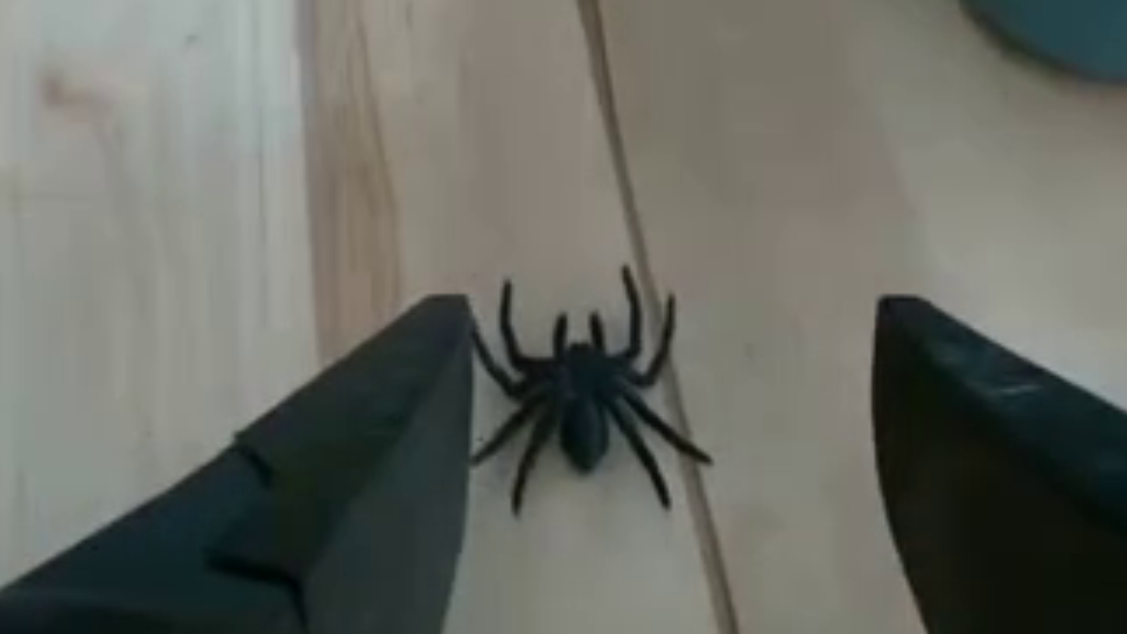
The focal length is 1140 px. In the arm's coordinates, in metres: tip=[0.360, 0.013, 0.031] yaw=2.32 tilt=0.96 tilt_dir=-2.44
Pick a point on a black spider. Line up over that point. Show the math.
Black spider: at (575, 401)
Going straight down, the gripper lands at: (651, 490)
Offset right in the picture ≈ -0.010 m
Offset up in the picture ≈ 0.011 m
Picture right, in the arm's axes = (cos(yaw), sin(yaw)) = (cos(2.32), sin(2.32)) = (-0.681, 0.732)
Picture up, in the arm's axes = (-sin(yaw), cos(yaw)) = (-0.732, -0.681)
Move = offset right × picture right + offset up × picture up = -0.010 × (-0.681, 0.732) + 0.011 × (-0.732, -0.681) = (-0.001, -0.015) m
Target = tip + move = (0.360, 0.013) + (-0.001, -0.015) = (0.359, -0.002) m
Length of the move = √((-0.001)² + (-0.015)²) = 0.015 m
Lined up before the move (within 0.02 m)? 0.015 < 0.02, so yes
